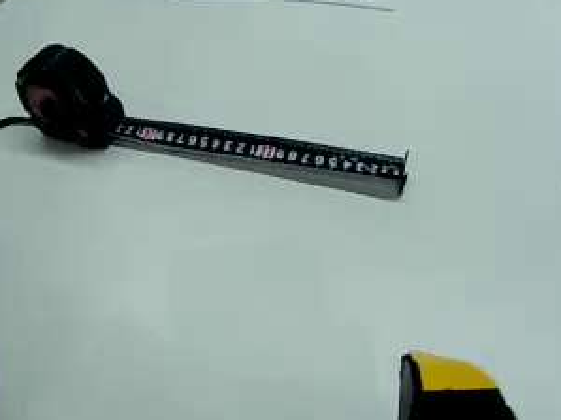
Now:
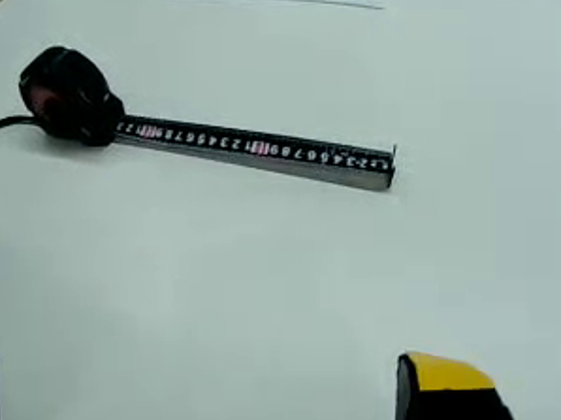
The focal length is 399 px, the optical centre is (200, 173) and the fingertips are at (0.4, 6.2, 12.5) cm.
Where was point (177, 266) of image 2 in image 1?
[177, 274]
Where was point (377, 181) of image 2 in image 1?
[387, 187]
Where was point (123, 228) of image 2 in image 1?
[120, 234]
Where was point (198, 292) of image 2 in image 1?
[198, 301]
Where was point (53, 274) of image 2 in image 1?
[48, 278]
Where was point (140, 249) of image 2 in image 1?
[138, 255]
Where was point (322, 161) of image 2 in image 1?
[331, 166]
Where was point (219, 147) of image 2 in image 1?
[222, 151]
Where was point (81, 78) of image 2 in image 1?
[79, 77]
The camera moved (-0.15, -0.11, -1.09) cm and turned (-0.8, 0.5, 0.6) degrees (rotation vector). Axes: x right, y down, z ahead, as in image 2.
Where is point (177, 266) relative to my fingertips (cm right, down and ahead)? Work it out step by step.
Same point in image 1: (177, 274)
Lens distortion: small
Without the rotation = (177, 274) rotated by (0.8, -0.5, -0.6) degrees = (175, 268)
Shift in x = 175 − 177 = -2 px, too small to triangulate
Depth by eye ≈ 26.5 cm
Right of the camera = (x − centre x) × depth / focal length = (177 − 200) × 26.5 / 399 = -1.5 cm
Down from the camera = (y − centre y) × depth / focal length = (266 − 173) × 26.5 / 399 = 6.2 cm
From the fingertips = (right, down, depth) − fingertips = (-1.5, 6.2, 26.5) − (0.4, 6.2, 12.5) = (-1.9, 0.0, 14.0) cm
If I closed now, would that point be between the fingertips? no
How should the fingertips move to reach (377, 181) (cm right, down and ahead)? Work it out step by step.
Same point in image 1: (387, 187)
Lens distortion: too large to triangulate
Depth by eye ≈ 27.3 cm
Right of the camera ≈ 12.9 cm
Down from the camera ≈ 0.6 cm
From the fingertips = (right, down, depth) − fingertips = (12.9, 0.6, 27.3) − (0.4, 6.2, 12.5) = (12.5, -5.6, 14.8) cm
If I closed now, would that point be between the fingertips? no
